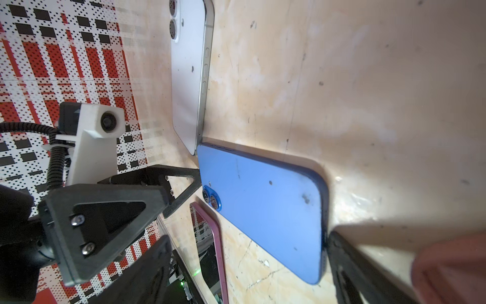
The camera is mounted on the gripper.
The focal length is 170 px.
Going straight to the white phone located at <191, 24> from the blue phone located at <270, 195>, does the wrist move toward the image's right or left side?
left
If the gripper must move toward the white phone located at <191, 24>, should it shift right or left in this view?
left
